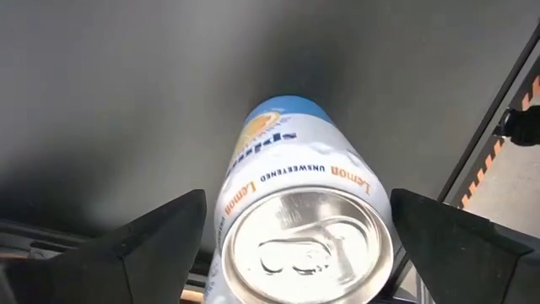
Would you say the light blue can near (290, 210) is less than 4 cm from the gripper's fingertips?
Yep.
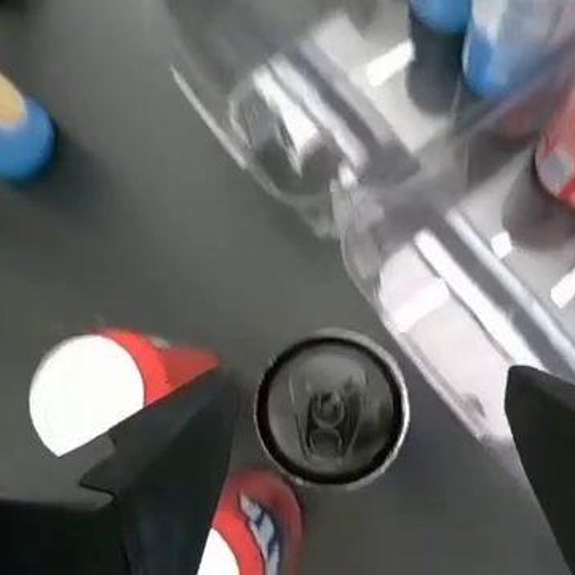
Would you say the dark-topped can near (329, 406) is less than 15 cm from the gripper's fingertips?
Yep.
